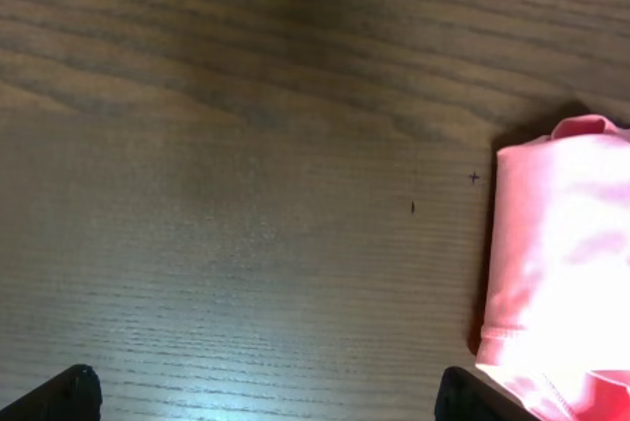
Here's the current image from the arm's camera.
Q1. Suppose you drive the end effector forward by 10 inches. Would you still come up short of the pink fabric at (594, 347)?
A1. no

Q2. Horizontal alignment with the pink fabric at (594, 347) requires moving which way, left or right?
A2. right

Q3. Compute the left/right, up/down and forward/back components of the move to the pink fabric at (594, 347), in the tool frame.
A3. right 6.9 inches, down 3.4 inches and forward 4.6 inches

